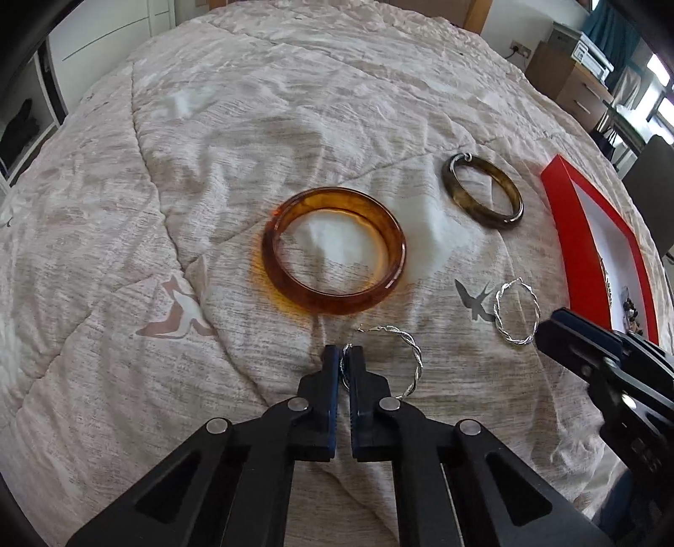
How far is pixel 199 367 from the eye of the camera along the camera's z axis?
9.9 cm

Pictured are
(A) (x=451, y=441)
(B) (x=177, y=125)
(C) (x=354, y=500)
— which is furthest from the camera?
(B) (x=177, y=125)

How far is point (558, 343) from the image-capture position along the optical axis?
97mm

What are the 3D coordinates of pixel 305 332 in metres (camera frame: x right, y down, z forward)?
(-0.017, 0.021, 0.114)

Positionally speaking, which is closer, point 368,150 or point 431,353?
point 431,353

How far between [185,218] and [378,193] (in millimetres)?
120

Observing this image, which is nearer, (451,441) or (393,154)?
(451,441)

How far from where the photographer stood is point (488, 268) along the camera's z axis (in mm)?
140

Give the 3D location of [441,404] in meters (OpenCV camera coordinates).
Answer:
(0.047, 0.056, 0.108)

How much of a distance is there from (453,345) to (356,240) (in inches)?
2.92

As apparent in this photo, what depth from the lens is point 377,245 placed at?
13.8cm

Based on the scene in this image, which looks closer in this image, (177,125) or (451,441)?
(451,441)

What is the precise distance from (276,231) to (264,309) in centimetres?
4.0

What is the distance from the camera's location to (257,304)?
0.115 m

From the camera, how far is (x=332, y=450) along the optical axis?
0.065m

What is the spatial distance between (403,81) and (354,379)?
34.9 cm

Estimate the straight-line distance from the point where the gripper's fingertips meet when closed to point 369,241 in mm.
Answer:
61

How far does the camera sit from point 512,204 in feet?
0.563

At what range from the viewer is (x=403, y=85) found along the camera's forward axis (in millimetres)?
247

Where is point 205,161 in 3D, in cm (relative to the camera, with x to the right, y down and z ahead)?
(-9.8, -8.9, 15.1)

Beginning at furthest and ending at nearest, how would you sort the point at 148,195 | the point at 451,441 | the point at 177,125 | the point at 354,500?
the point at 177,125 > the point at 148,195 > the point at 354,500 > the point at 451,441

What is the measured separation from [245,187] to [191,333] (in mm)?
94

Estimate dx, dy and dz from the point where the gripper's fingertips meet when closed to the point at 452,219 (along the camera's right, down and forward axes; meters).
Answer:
(0.070, -0.077, 0.021)

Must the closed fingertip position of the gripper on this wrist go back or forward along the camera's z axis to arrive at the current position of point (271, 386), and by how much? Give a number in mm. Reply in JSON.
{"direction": "back", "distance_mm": 28}

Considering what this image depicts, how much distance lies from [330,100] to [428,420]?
10.03 inches

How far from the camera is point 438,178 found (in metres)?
0.168

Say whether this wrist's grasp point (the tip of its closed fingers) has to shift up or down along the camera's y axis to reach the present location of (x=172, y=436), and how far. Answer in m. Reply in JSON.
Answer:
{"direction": "down", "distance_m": 0.036}
